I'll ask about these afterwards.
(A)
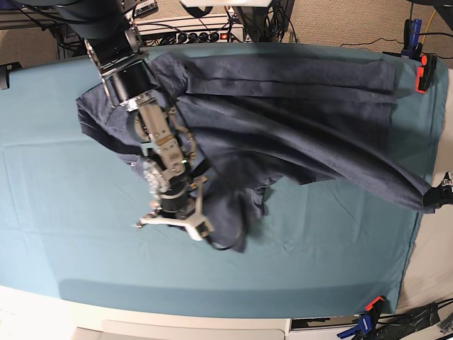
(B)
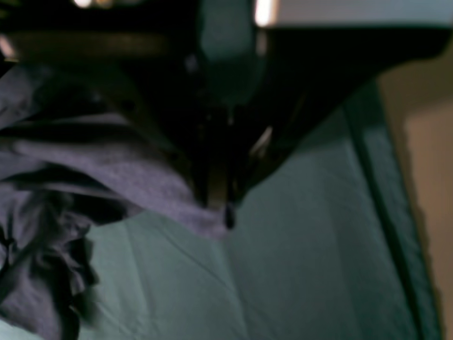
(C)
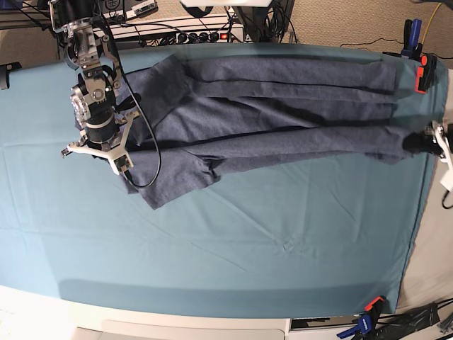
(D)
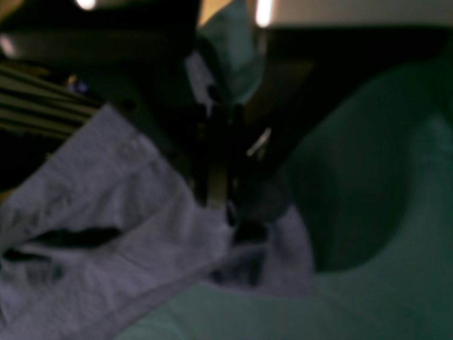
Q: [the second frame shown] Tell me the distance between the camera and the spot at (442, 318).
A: 19.8 cm
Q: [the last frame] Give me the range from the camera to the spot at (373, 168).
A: 14.9 cm
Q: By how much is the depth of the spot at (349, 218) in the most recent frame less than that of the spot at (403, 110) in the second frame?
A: 4.0 cm
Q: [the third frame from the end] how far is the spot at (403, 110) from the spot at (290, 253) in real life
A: 15.5 cm
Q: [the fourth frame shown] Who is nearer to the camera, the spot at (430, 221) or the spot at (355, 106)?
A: the spot at (430, 221)
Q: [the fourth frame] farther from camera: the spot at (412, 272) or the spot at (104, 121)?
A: the spot at (104, 121)
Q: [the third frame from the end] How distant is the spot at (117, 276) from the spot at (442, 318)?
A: 36.0 cm
